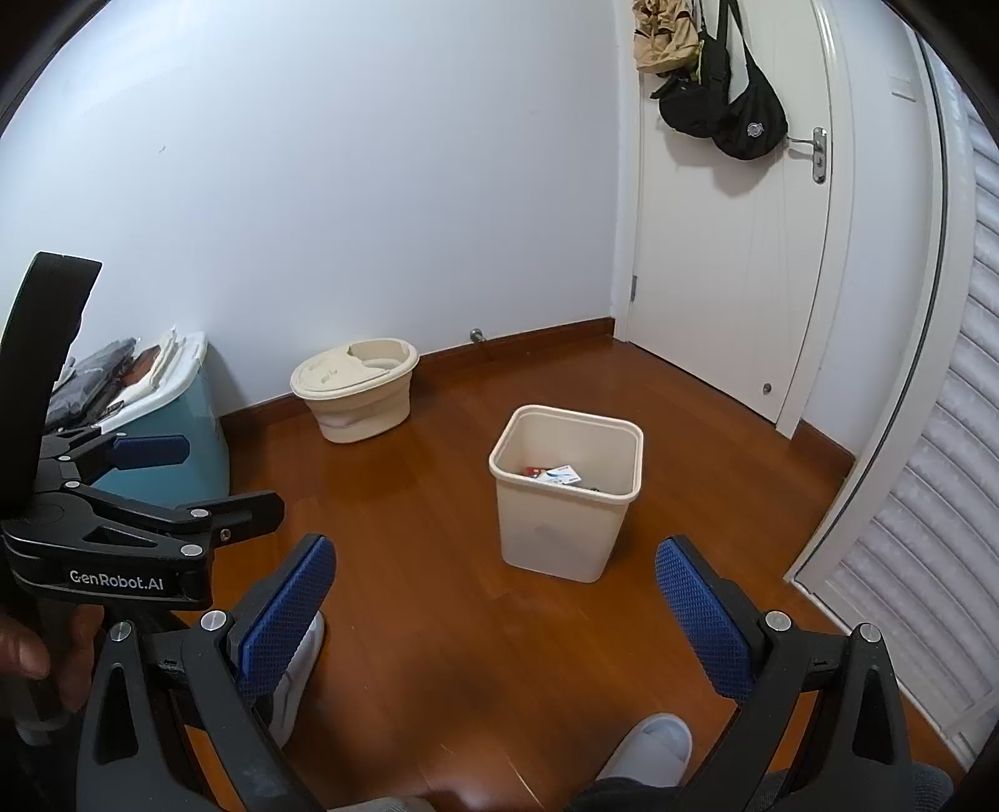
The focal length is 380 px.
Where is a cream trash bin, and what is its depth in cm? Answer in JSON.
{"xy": [560, 531], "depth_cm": 61.2}
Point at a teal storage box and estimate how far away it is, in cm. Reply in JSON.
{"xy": [175, 398], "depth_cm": 59.6}
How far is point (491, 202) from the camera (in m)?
1.172
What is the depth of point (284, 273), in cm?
95.8
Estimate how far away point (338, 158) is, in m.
0.853
